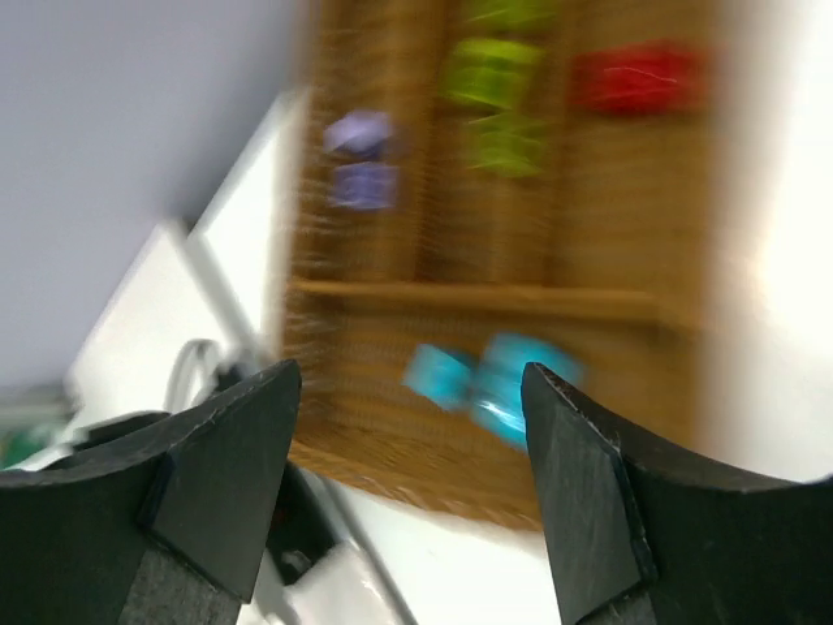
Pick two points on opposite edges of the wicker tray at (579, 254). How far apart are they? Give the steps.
Actual span ~ 26.7 cm
Opposite edges: (292, 257), (700, 265)
Apparent span = sqrt((700 - 292)**2 + (265 - 257)**2) = 408 px
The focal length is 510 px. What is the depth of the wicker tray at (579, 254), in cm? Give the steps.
Depth = focal length * actual span / apparent span = 510 * 26.7 / 408 = 33.4 cm
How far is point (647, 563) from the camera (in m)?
0.06
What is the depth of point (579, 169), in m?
0.32
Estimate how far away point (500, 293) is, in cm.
28.9
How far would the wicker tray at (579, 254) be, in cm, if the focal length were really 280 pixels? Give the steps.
Depth = focal length * actual span / apparent span = 280 * 26.7 / 408 = 18.3 cm
